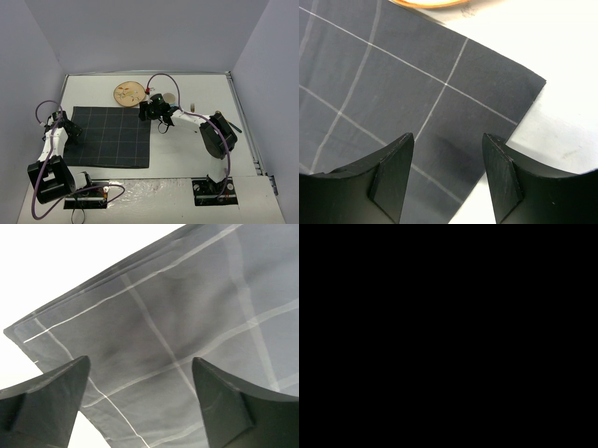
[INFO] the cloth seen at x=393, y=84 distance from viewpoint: 0.192 metres
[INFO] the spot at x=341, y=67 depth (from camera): 0.213 metres
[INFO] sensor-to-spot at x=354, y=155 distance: 0.209 metres
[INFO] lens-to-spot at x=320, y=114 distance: 0.223 metres
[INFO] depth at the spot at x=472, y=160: 0.169 metres
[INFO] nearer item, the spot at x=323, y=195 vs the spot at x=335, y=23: The spot at x=323, y=195
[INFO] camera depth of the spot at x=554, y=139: 0.151 metres
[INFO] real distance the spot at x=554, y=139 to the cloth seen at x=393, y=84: 0.160 metres
